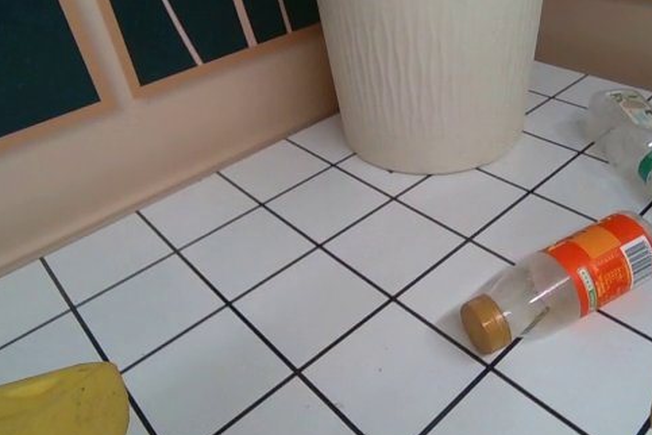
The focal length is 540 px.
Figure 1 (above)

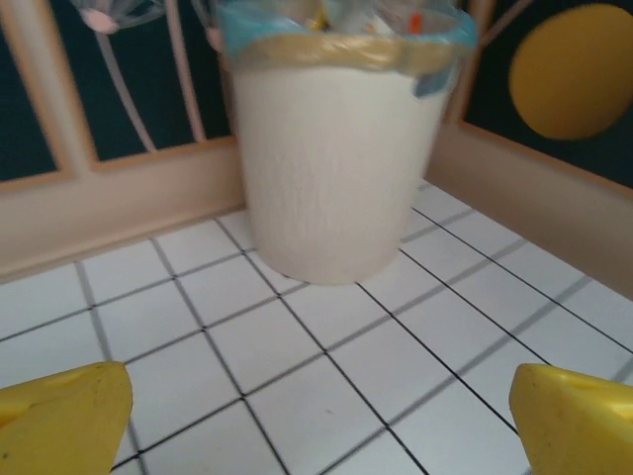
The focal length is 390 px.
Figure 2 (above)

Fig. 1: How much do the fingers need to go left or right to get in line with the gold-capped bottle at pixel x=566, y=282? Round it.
About 5 inches to the right.

